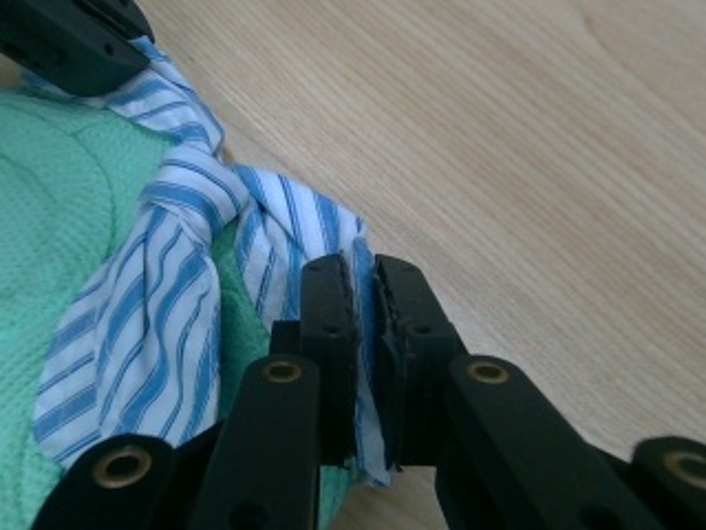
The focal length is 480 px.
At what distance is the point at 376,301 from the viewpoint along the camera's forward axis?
9.0 cm

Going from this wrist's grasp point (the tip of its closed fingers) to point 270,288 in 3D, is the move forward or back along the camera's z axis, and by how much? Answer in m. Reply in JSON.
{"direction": "back", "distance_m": 0.018}

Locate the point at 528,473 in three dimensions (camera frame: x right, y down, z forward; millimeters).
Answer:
(18, 22, 52)

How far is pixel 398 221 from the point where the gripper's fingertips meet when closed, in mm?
27

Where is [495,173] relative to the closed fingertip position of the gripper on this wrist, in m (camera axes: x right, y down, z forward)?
(0.038, -0.031, 0.021)

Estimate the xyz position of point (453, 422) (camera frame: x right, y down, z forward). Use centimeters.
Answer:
(1.4, 2.2, 6.7)

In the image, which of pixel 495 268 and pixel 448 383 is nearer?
pixel 448 383

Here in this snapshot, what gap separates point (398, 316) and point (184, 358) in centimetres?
3.8

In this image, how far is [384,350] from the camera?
8.2 cm

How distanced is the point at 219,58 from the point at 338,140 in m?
0.048

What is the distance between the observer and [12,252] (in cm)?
12.1

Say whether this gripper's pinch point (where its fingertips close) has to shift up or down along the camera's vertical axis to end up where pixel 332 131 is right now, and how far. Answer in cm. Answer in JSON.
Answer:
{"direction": "up", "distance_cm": 4.5}

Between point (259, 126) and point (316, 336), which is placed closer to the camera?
point (316, 336)

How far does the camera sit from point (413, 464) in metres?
0.077

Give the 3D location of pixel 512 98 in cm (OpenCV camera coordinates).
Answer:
(4.5, -4.8, 14.1)

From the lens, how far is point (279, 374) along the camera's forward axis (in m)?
0.069

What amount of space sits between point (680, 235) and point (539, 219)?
3.5 cm

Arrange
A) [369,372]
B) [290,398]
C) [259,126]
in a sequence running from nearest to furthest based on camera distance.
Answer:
1. [290,398]
2. [369,372]
3. [259,126]

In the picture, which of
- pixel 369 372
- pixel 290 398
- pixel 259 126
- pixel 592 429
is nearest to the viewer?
pixel 290 398

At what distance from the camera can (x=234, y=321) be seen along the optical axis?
0.095 meters

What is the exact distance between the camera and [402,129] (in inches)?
5.43

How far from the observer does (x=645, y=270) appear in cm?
12.6

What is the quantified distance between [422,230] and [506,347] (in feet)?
0.118

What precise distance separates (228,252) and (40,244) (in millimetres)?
63

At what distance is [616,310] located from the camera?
0.123m

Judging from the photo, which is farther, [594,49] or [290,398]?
[594,49]

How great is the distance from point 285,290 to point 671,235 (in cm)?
10.2
